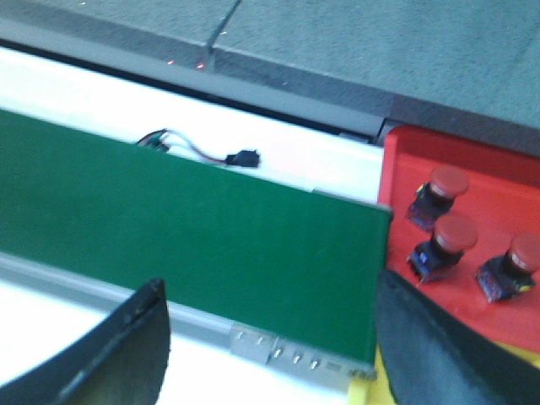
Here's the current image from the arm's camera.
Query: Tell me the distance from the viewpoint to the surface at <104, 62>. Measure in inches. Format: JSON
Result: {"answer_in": 22.6}
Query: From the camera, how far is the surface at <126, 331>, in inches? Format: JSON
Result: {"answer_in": 3.3}
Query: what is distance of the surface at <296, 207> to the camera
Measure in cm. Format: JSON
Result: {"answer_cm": 38.5}
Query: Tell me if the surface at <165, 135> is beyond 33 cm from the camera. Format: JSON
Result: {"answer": true}
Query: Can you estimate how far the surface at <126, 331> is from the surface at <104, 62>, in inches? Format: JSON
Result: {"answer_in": 22.3}
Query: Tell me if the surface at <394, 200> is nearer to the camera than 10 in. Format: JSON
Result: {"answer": false}
